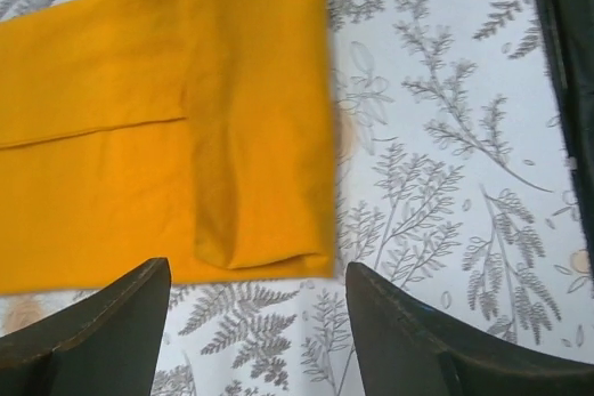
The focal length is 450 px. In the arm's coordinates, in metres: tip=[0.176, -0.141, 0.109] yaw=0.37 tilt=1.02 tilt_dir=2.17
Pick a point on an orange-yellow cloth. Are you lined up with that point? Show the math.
Orange-yellow cloth: at (95, 134)
Going straight down, the gripper lands at: (313, 268)
Error right in the picture ≈ -0.149 m
Error up in the picture ≈ 0.087 m
Picture right, in the arm's axes = (cos(yaw), sin(yaw)) = (cos(0.37), sin(0.37)) = (0.932, 0.362)
Picture up, in the arm's axes = (-sin(yaw), cos(yaw)) = (-0.362, 0.932)
Move = error right × picture right + error up × picture up = -0.149 × (0.932, 0.362) + 0.087 × (-0.362, 0.932) = (-0.170, 0.027) m
New position = tip + move = (0.176, -0.141) + (-0.170, 0.027) = (0.006, -0.114) m
Length of the move = √((-0.170)² + 0.027²) = 0.172 m
Lined up (within 0.02 m)? 0.172 ≥ 0.02, so no
